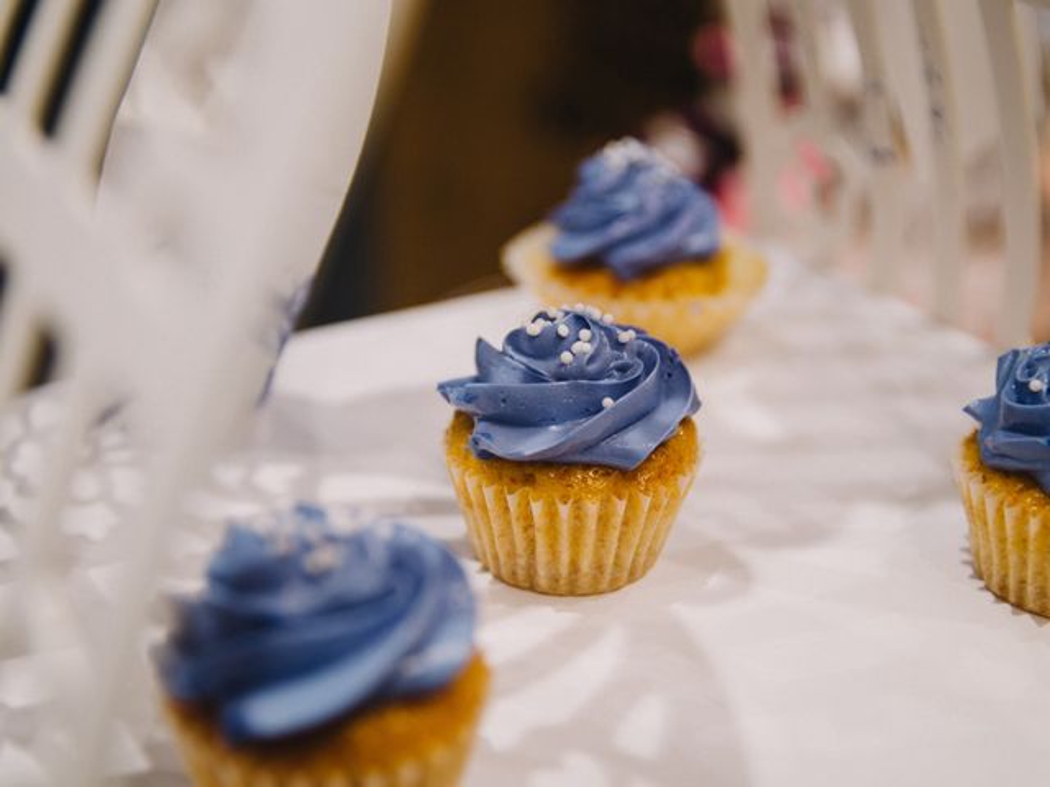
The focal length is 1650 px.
Say the depth of the blue frosting swirl seen at 317,625. Give it in cm. A rough figure will do. Approx. 31 cm.
Please tell me whether the white cupcake liner seen at 565,533 or the pleated paper liner seen at 645,313 is farther from the camera. The pleated paper liner.
So how far is point 599,222 from the white cupcake liner seen at 565,533? Give it in cm. A rough figure will do. Approx. 15 cm.
What's the depth of the cupcake seen at 573,451 in this frame? Give it in cm. A rough figure will do. Approx. 39 cm.
